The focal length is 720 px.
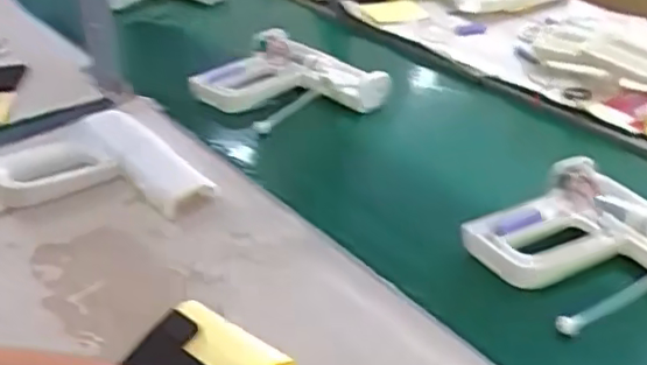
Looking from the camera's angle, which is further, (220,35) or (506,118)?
(220,35)

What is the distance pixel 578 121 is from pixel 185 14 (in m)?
0.723

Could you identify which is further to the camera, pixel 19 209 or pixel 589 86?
pixel 589 86

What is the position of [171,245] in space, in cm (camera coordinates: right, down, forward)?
(-14.8, 6.2, 70.4)

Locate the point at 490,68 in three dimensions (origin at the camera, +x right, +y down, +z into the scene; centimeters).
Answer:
(25.9, -17.8, 112.0)

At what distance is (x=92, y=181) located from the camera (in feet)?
2.547

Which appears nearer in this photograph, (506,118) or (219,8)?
(506,118)

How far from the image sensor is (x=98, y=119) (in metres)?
0.848

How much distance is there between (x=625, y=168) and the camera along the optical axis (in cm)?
85.8

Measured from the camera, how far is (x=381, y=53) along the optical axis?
124.1 centimetres

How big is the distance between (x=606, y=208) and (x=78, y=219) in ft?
1.760

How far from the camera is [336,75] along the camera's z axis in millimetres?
975

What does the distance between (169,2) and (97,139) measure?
0.564 metres

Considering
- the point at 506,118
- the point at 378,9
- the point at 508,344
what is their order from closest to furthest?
the point at 508,344
the point at 506,118
the point at 378,9

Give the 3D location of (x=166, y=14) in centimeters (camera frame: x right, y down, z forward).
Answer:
(-28.7, -30.6, 131.6)

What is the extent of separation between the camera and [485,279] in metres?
0.685

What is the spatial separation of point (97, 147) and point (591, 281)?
54.2 cm

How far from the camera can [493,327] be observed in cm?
66.0

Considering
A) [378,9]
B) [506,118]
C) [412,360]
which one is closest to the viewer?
[412,360]

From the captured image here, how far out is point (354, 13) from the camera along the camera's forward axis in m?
1.268

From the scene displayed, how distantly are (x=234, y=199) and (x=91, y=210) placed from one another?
0.151 metres

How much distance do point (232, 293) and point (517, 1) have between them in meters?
0.811

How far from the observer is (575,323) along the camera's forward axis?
61.6cm
